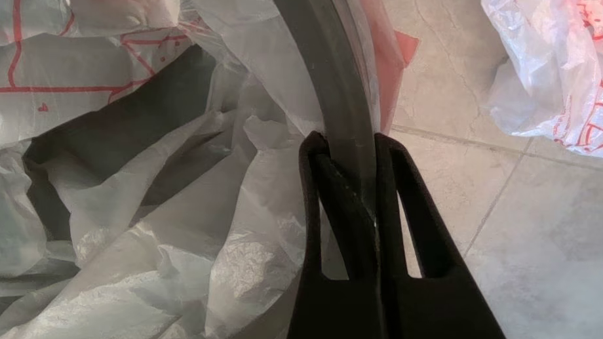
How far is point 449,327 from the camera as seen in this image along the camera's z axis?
7.4cm

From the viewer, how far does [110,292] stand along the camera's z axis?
168 mm

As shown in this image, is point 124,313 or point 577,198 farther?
point 577,198

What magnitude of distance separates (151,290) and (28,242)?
75 mm

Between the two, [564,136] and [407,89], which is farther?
[407,89]

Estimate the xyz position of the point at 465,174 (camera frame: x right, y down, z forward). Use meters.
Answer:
(0.174, 0.005, 0.430)

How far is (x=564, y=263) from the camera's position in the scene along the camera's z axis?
0.497m

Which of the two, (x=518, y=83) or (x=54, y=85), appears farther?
(x=518, y=83)

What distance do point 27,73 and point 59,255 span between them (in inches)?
3.30

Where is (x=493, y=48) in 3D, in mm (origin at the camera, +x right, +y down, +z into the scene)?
(168, -106, 351)

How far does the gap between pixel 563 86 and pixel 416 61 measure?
13.0 centimetres

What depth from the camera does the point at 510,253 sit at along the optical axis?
49.3cm

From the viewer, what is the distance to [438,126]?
400mm

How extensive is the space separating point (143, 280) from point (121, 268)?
10 mm

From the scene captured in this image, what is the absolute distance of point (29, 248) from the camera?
0.200 meters

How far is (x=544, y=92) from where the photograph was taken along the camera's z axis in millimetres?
271

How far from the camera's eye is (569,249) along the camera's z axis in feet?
1.581
